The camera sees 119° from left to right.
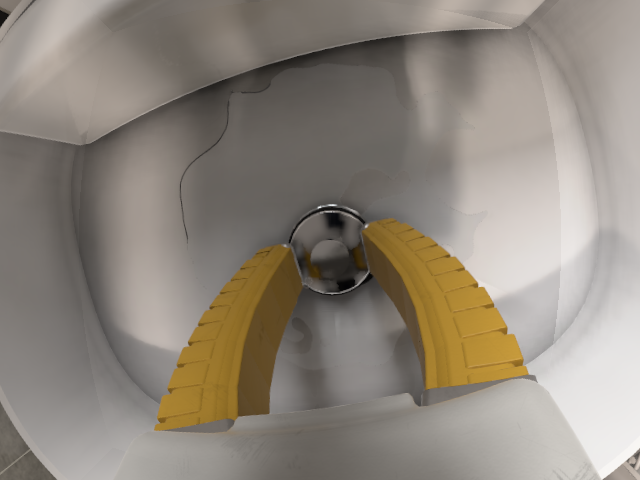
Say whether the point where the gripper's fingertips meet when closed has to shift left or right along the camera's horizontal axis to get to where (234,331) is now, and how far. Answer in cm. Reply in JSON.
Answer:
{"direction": "left", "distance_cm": 3.5}

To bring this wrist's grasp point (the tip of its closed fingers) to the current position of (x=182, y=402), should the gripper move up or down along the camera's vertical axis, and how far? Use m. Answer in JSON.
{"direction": "down", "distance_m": 0.034}

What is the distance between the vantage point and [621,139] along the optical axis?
0.130m

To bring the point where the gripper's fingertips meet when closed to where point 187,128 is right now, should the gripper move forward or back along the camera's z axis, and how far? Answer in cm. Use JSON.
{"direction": "forward", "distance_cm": 1.9}

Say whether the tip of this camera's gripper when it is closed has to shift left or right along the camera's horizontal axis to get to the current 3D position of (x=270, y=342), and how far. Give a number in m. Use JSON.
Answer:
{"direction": "left", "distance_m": 0.026}

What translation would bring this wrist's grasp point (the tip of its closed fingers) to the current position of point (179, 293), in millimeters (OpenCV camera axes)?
(-106, 28, 32)

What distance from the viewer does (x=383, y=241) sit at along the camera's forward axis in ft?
0.448

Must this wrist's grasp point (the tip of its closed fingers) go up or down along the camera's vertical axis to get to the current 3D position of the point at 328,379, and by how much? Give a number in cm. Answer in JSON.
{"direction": "down", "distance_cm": 8.7}

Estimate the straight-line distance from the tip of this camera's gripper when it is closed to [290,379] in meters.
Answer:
0.098

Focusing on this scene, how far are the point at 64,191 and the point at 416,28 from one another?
0.955ft

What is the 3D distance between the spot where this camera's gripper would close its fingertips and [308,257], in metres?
0.018

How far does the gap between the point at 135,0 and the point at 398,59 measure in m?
0.156

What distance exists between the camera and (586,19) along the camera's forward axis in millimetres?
110

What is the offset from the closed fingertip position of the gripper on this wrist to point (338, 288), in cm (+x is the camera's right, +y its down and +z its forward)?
(0.5, 1.9, 1.3)

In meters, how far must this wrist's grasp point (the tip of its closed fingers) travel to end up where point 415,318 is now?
0.082

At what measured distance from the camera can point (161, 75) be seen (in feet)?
0.437

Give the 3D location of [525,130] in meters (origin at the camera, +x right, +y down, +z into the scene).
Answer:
(0.141, -0.075, 0.168)

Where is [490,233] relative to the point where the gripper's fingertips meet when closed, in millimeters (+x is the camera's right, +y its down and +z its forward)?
(105, -14, 10)

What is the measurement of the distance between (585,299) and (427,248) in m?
0.183

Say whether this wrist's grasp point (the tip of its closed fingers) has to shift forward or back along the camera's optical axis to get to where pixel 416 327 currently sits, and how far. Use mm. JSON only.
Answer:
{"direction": "back", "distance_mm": 76}
